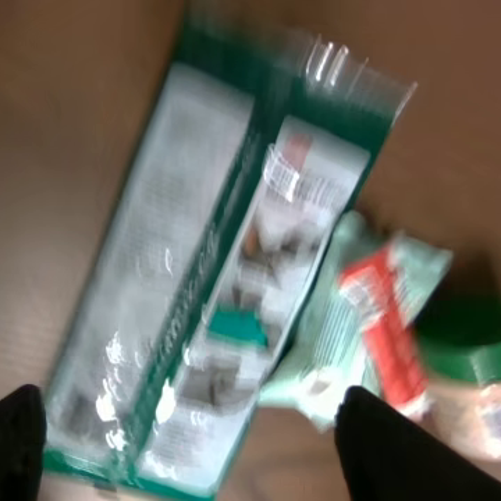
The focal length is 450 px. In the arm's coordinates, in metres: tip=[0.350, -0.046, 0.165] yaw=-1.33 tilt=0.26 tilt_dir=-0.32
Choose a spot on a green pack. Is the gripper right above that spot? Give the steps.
Green pack: pixel (272, 120)
Where the gripper would land: (143, 237)
Gap right in the image ≈ 0.075 m
Gap up in the image ≈ 0.068 m
Image right, in the arm's axes = (cos(yaw), sin(yaw)) = (cos(-1.33), sin(-1.33)) = (0.238, -0.971)
Image up, in the arm's axes = (-sin(yaw), cos(yaw)) = (0.971, 0.238)
Move = gap right × image right + gap up × image up = 0.075 × (0.238, -0.971) + 0.068 × (0.971, 0.238) = (0.084, -0.057) m
Target = tip + move = (0.350, -0.046) + (0.084, -0.057) = (0.434, -0.103) m
Distance to move = √(0.084² + (-0.057)²) = 0.102 m
Lined up (within 0.02 m)? 0.102 ≥ 0.02, so no
